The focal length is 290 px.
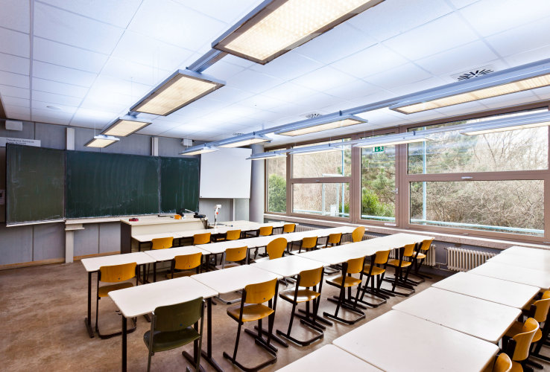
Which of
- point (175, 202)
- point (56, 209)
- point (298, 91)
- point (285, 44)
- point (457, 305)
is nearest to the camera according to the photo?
point (285, 44)

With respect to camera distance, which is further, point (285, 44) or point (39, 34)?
point (39, 34)

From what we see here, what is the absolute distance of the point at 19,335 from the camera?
3246 millimetres

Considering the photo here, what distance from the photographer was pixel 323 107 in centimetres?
509

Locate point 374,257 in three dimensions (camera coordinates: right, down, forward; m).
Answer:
(1.38, 0.99, 3.98)

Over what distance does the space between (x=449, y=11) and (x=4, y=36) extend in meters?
4.00

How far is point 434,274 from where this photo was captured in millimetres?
5656

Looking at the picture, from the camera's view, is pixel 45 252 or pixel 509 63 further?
pixel 45 252

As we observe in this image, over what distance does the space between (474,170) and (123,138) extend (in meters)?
8.01

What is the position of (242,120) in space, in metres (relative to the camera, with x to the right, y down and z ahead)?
(-0.69, -1.39, 6.12)

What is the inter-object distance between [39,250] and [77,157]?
2178 mm

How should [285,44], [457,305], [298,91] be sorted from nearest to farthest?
[285,44], [457,305], [298,91]

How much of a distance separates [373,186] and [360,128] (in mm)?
1420

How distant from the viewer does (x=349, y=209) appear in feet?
23.9

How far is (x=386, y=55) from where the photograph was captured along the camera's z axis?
3086 millimetres

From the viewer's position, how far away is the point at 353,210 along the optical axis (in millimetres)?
7168

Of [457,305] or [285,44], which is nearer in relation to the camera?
[285,44]

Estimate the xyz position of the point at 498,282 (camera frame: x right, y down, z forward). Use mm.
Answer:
(2266, 980, 2916)

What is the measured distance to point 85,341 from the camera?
10.2ft

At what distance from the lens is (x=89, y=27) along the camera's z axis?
8.48 ft

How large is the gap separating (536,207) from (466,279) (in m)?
3.02

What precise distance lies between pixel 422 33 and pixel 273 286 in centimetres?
273

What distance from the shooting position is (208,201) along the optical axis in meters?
8.85
